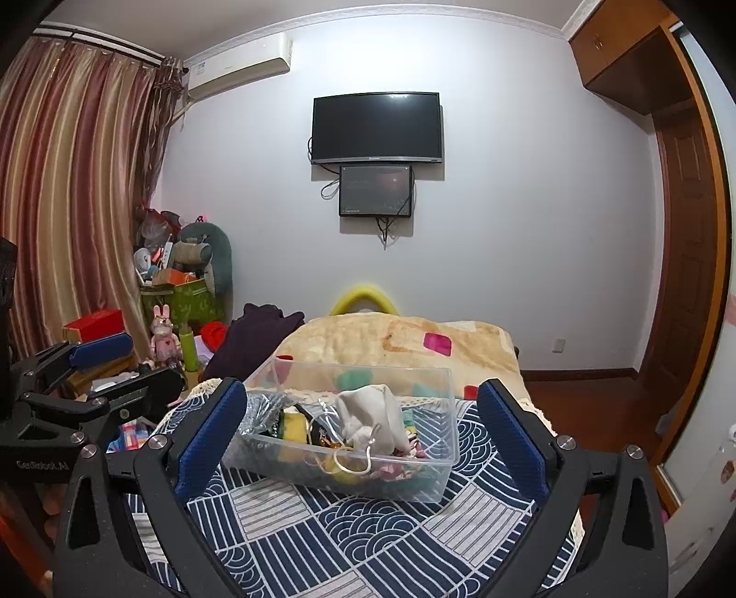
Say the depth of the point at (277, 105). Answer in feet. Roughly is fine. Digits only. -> 5
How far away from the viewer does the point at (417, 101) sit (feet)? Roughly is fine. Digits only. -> 4
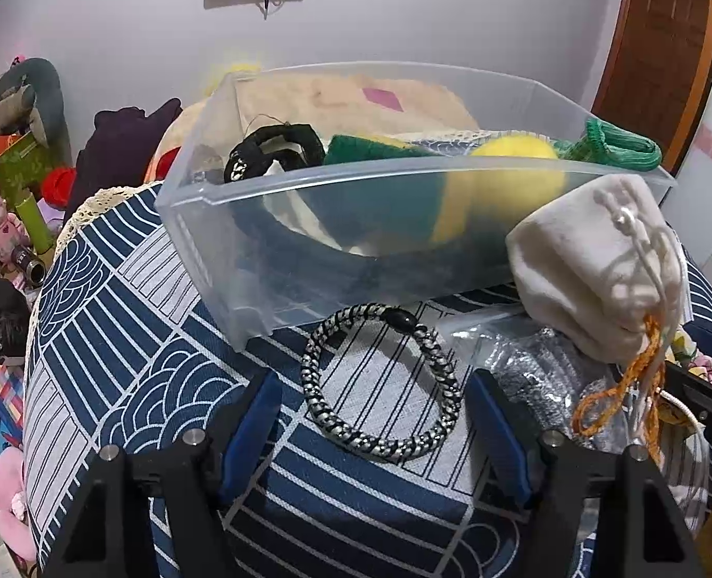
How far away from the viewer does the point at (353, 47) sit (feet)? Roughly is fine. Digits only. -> 4
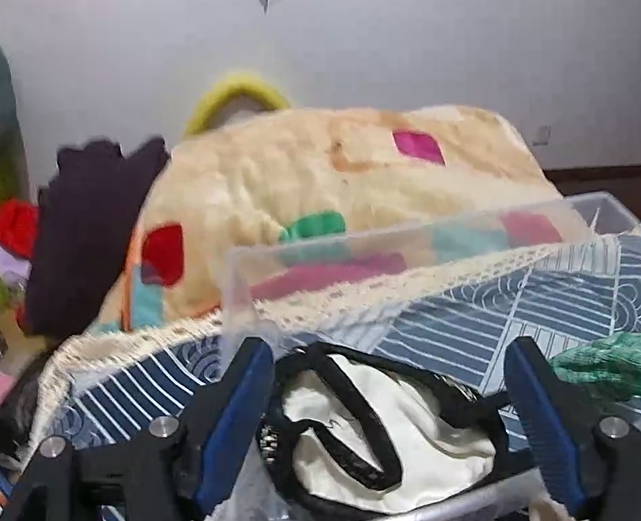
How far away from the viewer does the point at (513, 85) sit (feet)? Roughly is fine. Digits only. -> 5
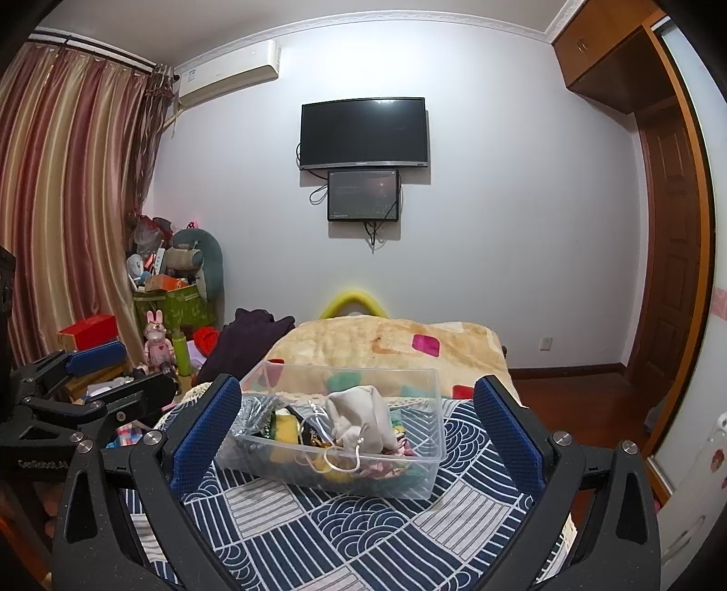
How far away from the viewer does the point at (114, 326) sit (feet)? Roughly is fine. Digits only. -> 3
